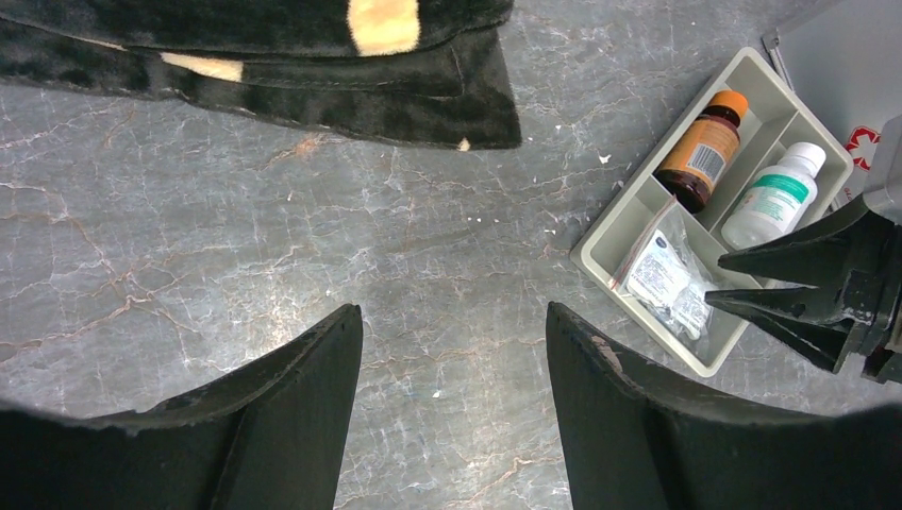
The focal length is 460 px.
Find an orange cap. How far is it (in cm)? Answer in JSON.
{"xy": [728, 98], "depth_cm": 36.0}
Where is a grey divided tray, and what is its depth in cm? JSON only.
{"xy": [781, 124], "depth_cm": 38.5}
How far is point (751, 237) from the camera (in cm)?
36.3
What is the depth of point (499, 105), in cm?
34.7
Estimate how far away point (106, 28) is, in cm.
23.8
